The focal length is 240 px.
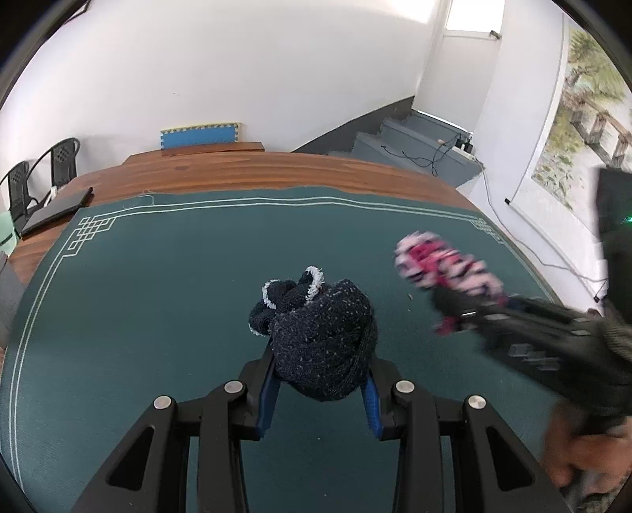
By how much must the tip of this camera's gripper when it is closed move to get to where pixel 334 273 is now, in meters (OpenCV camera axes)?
(0.014, -0.039, 0.090)

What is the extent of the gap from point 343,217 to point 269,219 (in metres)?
0.09

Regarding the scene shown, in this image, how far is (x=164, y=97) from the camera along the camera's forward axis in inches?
40.10

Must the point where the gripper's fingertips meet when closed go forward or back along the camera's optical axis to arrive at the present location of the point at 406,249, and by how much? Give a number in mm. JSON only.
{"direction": "forward", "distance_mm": 45}

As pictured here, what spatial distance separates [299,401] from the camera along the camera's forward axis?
0.440ft

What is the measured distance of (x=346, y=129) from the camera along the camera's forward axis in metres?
1.68

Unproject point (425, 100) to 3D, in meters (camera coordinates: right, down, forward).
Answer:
(0.885, -1.481, 1.486)

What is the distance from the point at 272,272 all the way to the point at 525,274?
42.9cm

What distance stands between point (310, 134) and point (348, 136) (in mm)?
328

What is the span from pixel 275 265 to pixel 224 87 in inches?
65.85

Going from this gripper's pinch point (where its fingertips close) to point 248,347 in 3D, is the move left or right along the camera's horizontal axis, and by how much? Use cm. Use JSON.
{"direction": "left", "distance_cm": 4.7}

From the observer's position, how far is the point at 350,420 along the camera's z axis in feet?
0.43

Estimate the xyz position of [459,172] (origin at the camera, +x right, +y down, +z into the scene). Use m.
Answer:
(0.829, -0.627, 1.168)

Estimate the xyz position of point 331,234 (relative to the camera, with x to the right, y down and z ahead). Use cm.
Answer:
(1.4, -4.8, 26.5)

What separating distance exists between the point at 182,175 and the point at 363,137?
1762mm

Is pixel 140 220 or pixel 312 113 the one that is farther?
pixel 312 113

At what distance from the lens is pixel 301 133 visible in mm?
1607

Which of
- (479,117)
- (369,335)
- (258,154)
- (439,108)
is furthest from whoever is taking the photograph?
(439,108)

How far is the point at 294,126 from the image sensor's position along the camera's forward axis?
154.5cm

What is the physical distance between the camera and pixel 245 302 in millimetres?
179

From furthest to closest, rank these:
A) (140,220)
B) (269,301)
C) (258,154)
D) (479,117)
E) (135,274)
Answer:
(479,117)
(258,154)
(140,220)
(135,274)
(269,301)

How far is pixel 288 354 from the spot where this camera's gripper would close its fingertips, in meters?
0.04

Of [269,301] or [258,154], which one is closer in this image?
[269,301]

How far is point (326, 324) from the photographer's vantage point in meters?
0.09

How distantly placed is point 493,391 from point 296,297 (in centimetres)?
19.1

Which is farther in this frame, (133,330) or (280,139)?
(280,139)

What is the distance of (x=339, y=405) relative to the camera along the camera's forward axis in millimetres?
137
